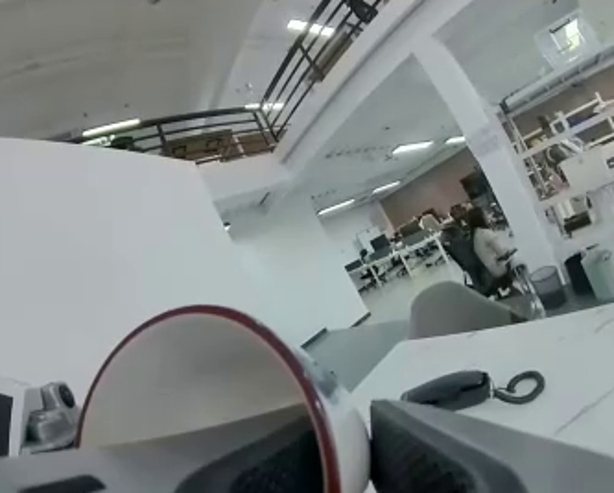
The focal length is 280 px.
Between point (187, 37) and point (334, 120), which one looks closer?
point (334, 120)

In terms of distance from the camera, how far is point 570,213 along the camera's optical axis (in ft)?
6.294

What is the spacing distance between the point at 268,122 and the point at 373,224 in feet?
10.028

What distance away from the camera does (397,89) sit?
286.7 centimetres

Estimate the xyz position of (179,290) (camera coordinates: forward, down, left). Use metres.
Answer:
(1.333, 0.210, 0.632)

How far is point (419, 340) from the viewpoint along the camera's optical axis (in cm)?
84.4

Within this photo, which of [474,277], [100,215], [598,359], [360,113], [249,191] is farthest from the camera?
[249,191]

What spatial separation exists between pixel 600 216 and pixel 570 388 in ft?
8.190

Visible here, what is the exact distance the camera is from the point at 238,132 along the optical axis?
3908 millimetres

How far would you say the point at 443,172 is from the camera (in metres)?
5.263

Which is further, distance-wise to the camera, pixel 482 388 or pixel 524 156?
pixel 524 156

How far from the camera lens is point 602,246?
1.324m

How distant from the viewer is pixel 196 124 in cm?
368.6

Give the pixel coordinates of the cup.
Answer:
(201,375)

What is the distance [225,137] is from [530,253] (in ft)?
12.975

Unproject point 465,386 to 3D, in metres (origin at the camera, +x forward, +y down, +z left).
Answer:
(0.428, 0.265, -0.293)

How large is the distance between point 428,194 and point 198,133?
4454 millimetres

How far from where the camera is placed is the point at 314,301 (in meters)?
4.796
